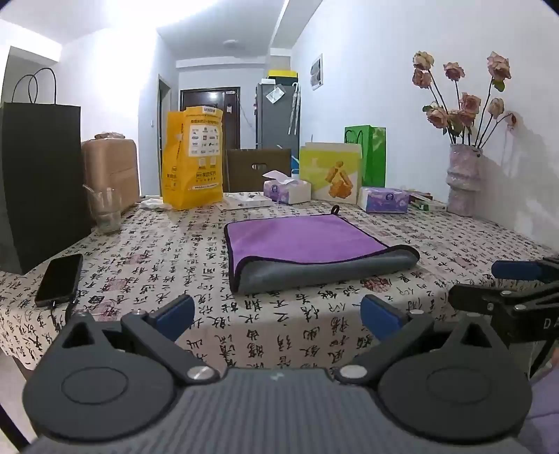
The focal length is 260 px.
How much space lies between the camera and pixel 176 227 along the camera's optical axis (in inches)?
22.71

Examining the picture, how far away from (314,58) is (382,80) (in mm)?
1509

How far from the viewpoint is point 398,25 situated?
0.954 m

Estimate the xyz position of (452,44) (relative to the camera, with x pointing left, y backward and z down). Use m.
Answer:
(-0.702, -0.660, -0.761)

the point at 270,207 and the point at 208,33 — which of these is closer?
the point at 270,207

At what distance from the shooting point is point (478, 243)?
18.74 inches

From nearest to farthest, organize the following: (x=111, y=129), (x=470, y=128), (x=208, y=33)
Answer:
(x=470, y=128), (x=111, y=129), (x=208, y=33)

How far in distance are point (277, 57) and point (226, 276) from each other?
4.184m

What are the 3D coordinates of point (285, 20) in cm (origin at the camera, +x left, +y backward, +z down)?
(-9.7, -243.8, -262.4)

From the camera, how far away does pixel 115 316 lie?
25.6cm

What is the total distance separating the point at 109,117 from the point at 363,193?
3024 mm

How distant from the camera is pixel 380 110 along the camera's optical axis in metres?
1.356

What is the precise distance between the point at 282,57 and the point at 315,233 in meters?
4.007

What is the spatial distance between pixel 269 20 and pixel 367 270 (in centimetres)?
370.8

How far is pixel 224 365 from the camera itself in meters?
0.271

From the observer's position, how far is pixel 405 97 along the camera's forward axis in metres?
1.091

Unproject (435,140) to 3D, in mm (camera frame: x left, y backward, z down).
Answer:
(-688, -944, -405)

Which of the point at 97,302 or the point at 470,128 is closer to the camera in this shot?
the point at 97,302

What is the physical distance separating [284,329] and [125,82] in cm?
326.9

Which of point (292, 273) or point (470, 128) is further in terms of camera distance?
point (470, 128)

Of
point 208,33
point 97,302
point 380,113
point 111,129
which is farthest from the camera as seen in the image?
point 208,33

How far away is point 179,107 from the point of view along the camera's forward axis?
175.73 inches

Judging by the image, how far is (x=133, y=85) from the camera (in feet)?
7.635
